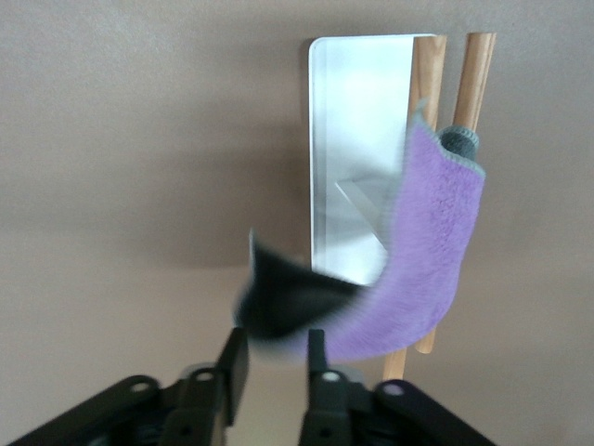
Q: Report the depth value at pixel (x=308, y=313).
Options: 3.1 inches | 10.2 inches | 6.9 inches | 4.6 inches
A: 10.2 inches
Q: How far off is the base plate at (x=357, y=122) from whoever took this picture?
Options: 17.0 inches | 11.9 inches | 24.4 inches
A: 11.9 inches
Q: Of the two, pixel (x=448, y=37) and the towel at (x=427, y=252), which is closest to the camera?
Options: the towel at (x=427, y=252) | pixel (x=448, y=37)
A: the towel at (x=427, y=252)
Q: does pixel (x=422, y=164) sit closer to the lens than pixel (x=345, y=160) does
Options: No | Yes
A: Yes
Q: Order pixel (x=168, y=118) and the rods at (x=478, y=75) by distance to the camera: which is closest?
Options: pixel (x=168, y=118) | the rods at (x=478, y=75)
A: the rods at (x=478, y=75)
Q: I need to know if pixel (x=166, y=359) is closer than 30 inches to the camera.
Options: Yes | No
A: Yes
Q: 7 inches — is pixel (x=27, y=229) closer than that to the camera?
Options: Yes | No
A: No
